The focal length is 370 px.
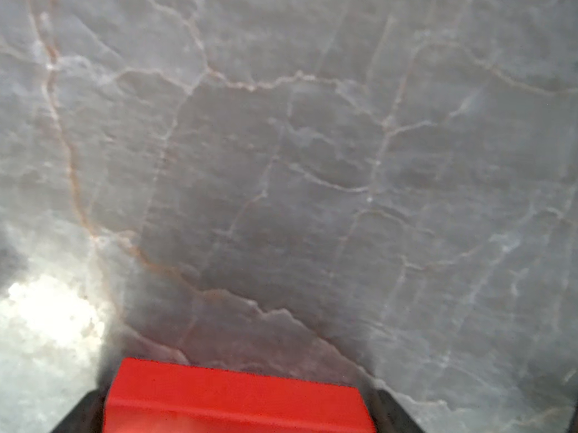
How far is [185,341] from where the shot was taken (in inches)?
3.46

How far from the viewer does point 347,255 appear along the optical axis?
0.09m

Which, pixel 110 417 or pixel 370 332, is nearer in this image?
pixel 110 417

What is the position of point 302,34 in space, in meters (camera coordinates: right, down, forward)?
(0.002, -0.034, 0.074)

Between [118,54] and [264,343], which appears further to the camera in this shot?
[264,343]

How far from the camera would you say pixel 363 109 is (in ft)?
0.27

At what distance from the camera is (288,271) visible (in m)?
0.09

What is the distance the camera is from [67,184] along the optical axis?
73 mm

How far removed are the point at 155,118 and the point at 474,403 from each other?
0.10m

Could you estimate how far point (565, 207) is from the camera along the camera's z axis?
0.10 m

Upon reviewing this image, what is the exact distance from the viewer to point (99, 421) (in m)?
0.08

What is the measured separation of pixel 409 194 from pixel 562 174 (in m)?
0.03

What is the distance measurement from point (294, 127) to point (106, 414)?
0.224 feet

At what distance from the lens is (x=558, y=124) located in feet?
0.29

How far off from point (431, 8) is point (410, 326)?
0.07m

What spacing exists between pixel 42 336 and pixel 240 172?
2.34 inches

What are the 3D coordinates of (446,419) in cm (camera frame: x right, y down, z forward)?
(4.0, 4.9, 10.7)

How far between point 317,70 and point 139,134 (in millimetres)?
38

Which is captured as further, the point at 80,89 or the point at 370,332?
the point at 370,332

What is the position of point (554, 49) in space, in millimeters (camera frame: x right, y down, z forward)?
(53, -32, 84)

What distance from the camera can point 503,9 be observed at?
80 mm
